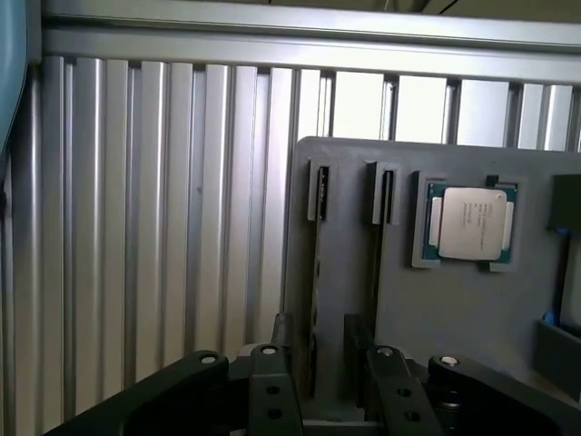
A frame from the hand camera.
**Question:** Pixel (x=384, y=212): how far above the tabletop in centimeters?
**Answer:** 3.7 centimetres

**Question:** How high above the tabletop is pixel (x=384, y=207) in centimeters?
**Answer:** 3.7 centimetres

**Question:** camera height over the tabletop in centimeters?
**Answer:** 23.0 centimetres

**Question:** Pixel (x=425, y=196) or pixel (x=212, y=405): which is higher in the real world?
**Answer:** pixel (x=212, y=405)

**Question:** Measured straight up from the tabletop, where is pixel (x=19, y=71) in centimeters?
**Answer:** 3.9 centimetres

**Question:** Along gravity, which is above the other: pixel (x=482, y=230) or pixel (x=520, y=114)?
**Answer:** pixel (x=482, y=230)

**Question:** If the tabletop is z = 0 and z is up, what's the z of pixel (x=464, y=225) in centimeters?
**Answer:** 2.2 centimetres

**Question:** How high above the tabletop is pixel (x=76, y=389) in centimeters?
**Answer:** 0.0 centimetres

